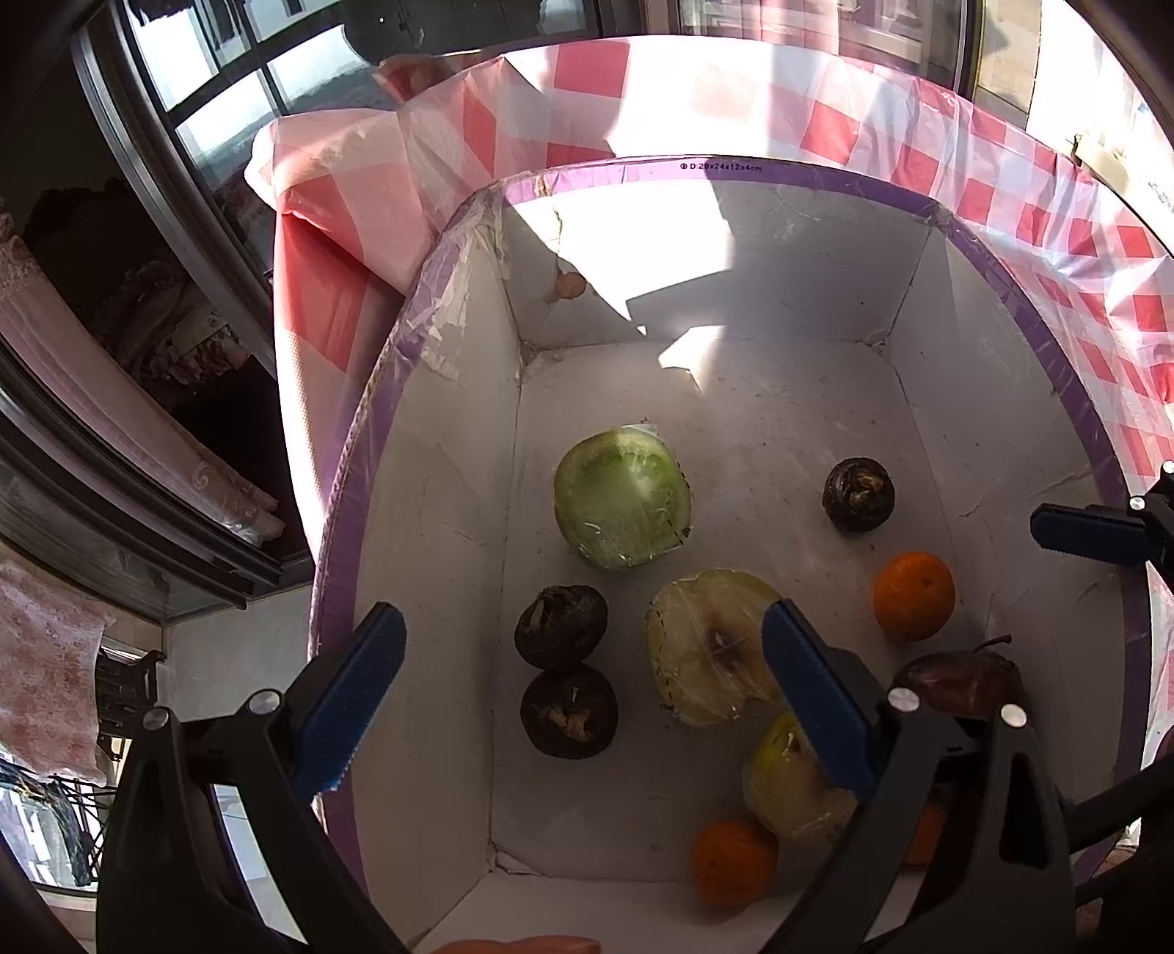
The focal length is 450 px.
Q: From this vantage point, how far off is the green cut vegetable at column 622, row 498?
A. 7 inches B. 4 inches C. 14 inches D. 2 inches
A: A
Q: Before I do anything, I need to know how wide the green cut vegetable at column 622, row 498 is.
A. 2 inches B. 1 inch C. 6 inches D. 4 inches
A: A
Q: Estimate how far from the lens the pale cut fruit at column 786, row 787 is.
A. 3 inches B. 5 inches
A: B
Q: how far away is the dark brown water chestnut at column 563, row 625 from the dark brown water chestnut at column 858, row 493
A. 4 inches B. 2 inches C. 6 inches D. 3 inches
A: C
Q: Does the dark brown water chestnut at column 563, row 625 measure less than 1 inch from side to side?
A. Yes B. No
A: B
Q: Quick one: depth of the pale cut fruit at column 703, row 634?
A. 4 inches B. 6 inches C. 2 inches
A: B
